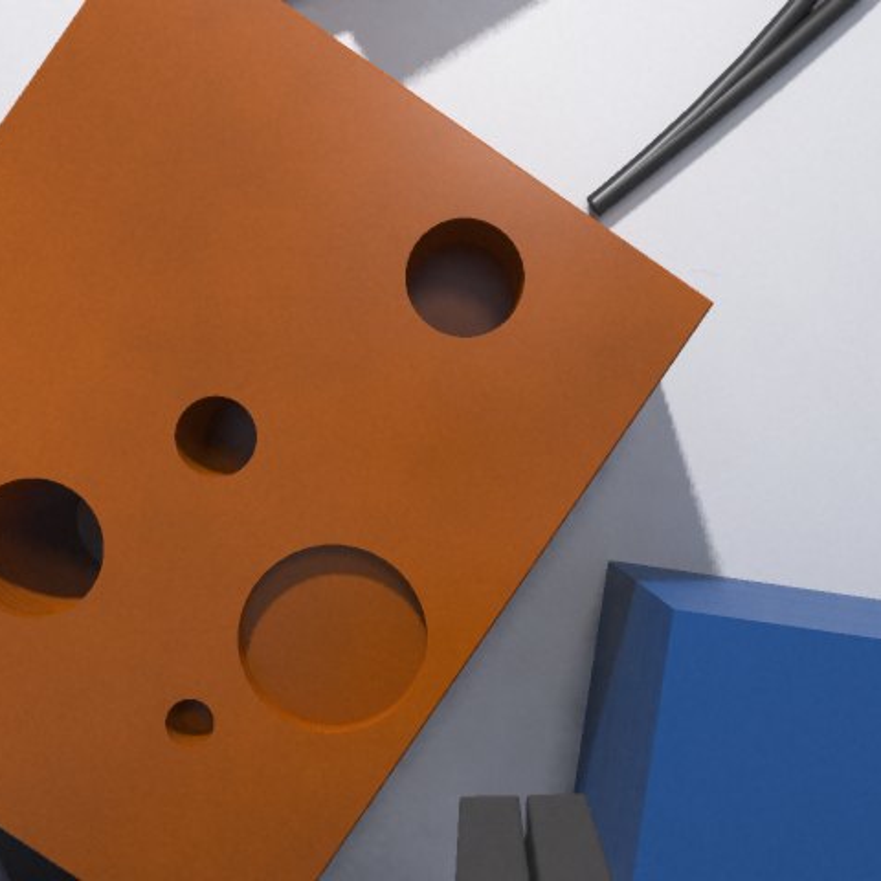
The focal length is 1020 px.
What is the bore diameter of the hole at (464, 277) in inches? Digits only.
0.8
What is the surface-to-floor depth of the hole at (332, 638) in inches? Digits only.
0.2
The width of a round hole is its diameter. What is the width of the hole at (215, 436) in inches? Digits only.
0.6
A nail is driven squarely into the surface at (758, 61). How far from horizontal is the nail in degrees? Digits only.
88
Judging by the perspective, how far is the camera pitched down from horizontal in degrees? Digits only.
89
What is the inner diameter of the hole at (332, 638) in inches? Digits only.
1.3
